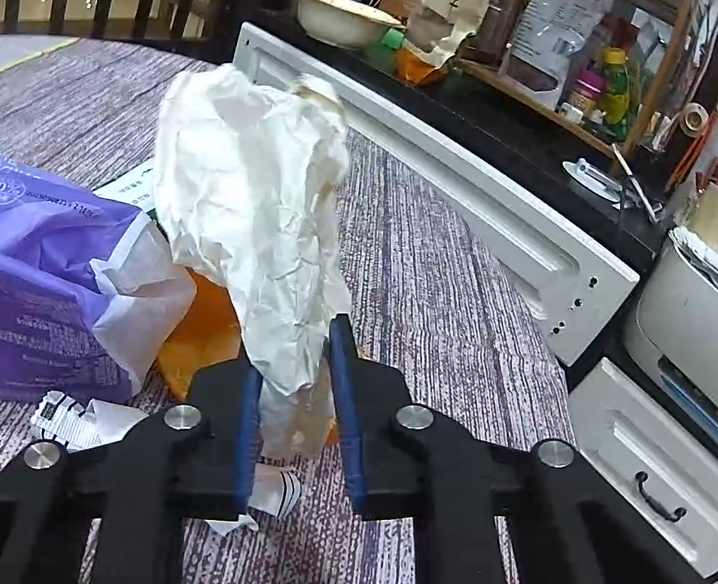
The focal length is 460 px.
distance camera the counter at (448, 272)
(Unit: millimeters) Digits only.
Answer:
335
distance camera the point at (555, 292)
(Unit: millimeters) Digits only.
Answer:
525
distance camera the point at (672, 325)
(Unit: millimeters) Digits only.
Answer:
423
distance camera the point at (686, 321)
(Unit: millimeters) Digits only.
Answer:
407
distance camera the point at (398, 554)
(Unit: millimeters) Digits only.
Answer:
168
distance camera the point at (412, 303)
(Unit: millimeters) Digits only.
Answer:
294
